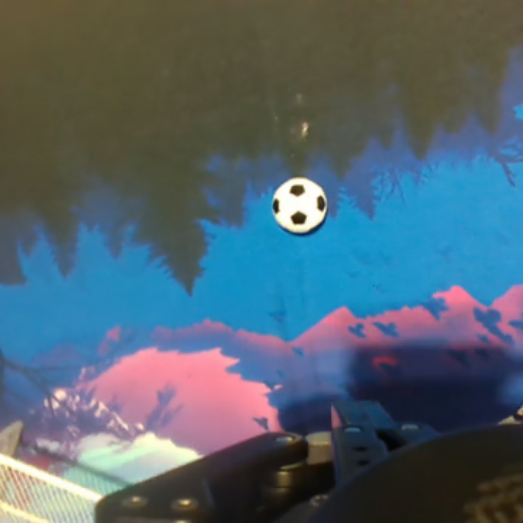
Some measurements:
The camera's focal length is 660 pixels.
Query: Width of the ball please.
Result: 3.5 centimeters
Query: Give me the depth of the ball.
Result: 41.7 centimeters
